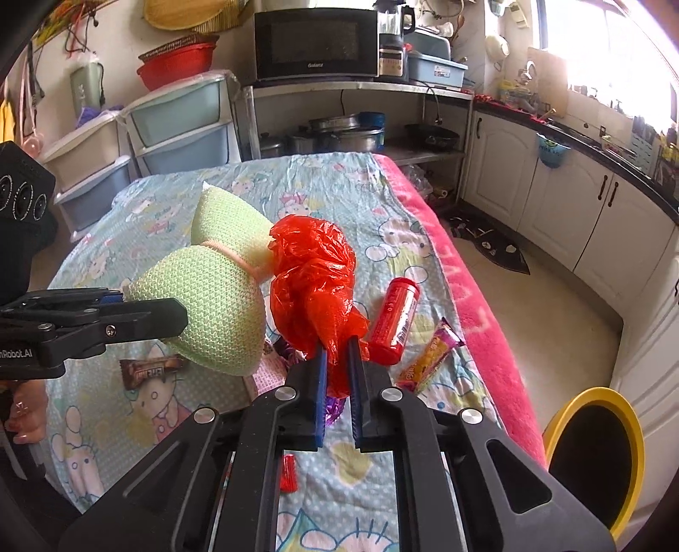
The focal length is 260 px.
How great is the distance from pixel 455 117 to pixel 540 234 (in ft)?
2.68

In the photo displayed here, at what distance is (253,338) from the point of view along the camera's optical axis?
0.450 feet

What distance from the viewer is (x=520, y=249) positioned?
3.991 ft

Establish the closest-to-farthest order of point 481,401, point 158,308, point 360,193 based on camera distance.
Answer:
point 158,308 → point 481,401 → point 360,193

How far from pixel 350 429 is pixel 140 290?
0.568 ft

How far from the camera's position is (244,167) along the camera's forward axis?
23.59 inches

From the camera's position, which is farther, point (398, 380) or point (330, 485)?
point (398, 380)

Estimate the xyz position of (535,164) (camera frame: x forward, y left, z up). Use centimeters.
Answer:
(92.2, -98.4, 56.5)

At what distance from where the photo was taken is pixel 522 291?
3.322ft

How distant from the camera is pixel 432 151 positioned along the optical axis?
119.6 centimetres

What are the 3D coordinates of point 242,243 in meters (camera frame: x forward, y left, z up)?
(0.156, 0.060, 0.022)

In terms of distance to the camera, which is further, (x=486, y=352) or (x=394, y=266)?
(x=394, y=266)

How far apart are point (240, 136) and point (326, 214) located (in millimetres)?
618

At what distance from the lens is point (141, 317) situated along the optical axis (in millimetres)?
90

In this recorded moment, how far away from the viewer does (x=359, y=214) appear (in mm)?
400

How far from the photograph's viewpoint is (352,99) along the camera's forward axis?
1.13m

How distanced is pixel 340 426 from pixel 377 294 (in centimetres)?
14.8

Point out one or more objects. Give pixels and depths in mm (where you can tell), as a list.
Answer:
- small red scrap (288,471): 150 mm
- orange-purple wrapper (429,356): 199 mm
- Hello Kitty cloth (169,424)
- yellow-rimmed bin (594,458)
- red cylinder tube (392,325): 224 mm
- brown wrapper (151,369): 197 mm
